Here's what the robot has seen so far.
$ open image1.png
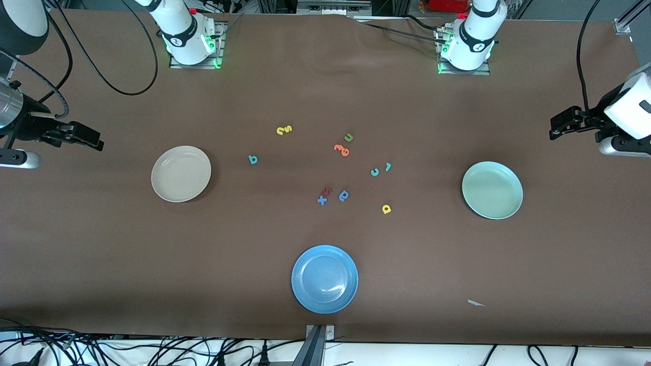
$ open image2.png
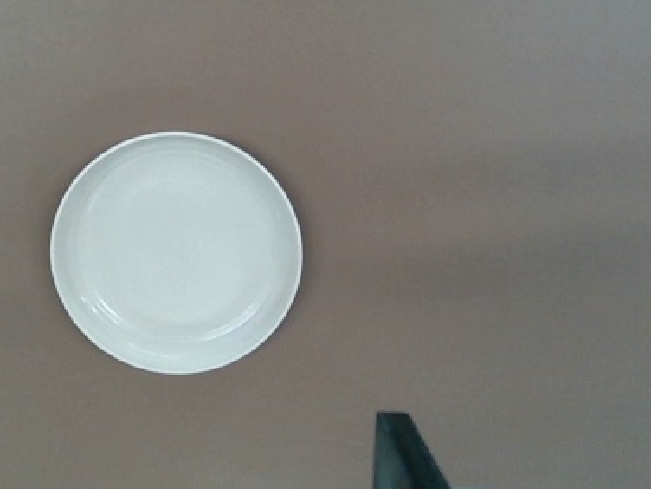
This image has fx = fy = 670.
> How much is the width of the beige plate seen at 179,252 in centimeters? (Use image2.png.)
19.9 centimetres
